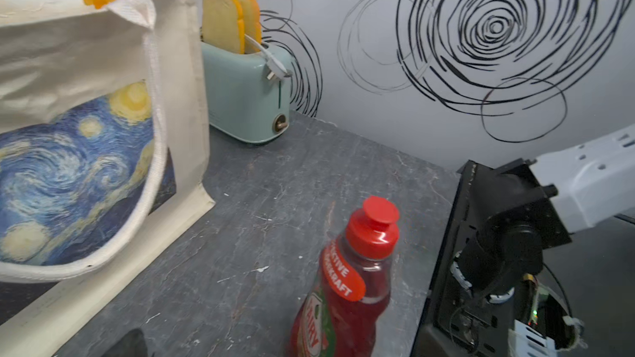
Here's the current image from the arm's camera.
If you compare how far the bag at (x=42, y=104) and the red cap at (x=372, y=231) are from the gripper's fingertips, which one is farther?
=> bag
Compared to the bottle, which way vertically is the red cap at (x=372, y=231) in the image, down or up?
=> up
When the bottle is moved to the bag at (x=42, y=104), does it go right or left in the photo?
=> left
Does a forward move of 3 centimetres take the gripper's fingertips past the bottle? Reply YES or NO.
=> NO
